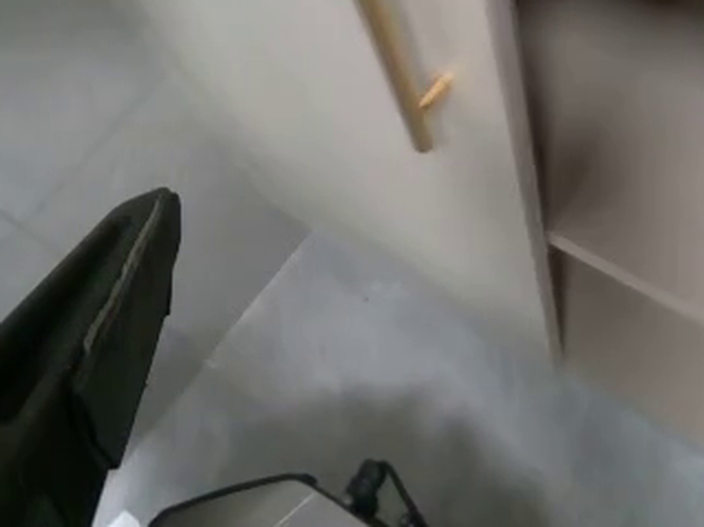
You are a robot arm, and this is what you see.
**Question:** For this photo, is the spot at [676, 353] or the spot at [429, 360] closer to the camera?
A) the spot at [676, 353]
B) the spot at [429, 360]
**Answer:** A

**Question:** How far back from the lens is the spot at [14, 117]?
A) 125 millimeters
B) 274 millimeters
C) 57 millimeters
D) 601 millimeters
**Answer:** D

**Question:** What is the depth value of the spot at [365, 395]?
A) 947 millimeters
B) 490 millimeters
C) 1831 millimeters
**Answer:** A

